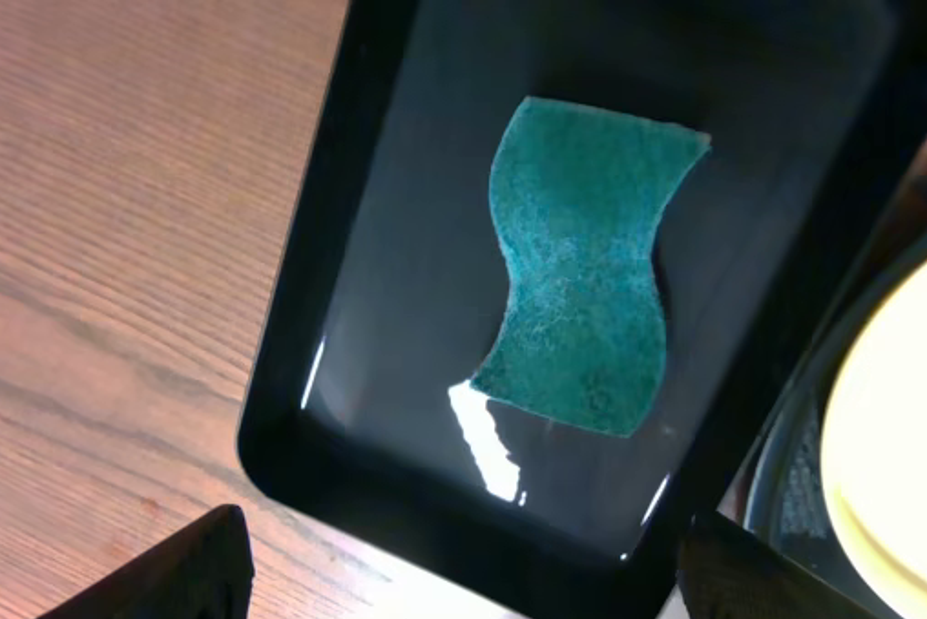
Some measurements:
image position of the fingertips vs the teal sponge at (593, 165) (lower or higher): lower
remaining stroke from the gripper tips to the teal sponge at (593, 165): 13.8 cm
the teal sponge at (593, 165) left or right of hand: right
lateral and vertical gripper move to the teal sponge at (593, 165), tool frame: right: 4.4 cm, up: 3.3 cm
